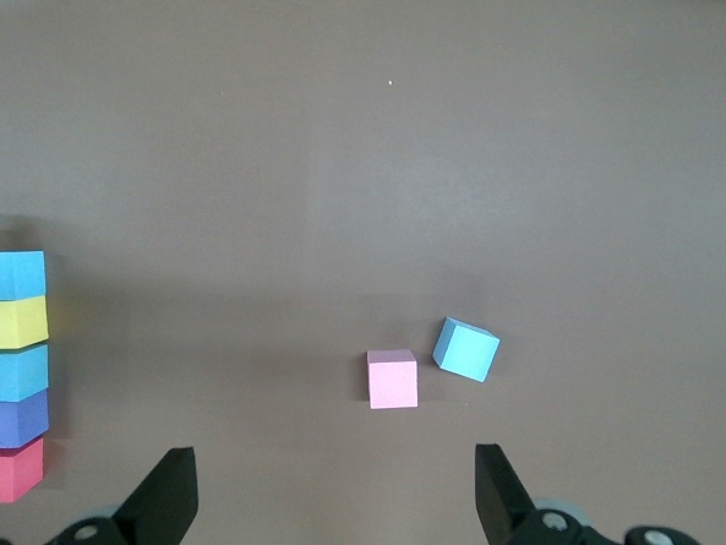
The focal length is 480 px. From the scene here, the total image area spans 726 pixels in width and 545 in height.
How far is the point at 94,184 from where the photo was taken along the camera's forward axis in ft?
2.061

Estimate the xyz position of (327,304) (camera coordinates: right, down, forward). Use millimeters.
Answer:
(-48, 44, 648)

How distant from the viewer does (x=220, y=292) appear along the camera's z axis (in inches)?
25.33

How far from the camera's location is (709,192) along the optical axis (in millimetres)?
644

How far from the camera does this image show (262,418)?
2.162ft

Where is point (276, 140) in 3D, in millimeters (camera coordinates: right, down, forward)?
(-114, -174, 628)

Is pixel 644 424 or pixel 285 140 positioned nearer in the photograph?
pixel 285 140

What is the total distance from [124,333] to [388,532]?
0.468 m

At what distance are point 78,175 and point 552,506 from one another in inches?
31.55

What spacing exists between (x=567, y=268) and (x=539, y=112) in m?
0.215

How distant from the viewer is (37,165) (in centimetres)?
62.5

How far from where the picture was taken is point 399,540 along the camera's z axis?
679mm

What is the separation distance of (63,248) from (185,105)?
0.825 ft

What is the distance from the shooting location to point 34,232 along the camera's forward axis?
632mm

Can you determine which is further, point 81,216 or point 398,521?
point 398,521

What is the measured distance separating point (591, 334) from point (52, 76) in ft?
2.629

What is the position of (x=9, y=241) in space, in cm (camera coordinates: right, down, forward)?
(-47.3, -4.1, 63.3)

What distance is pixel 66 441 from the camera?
0.657m

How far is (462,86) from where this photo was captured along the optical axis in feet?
2.054

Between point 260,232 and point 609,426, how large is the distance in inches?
22.26
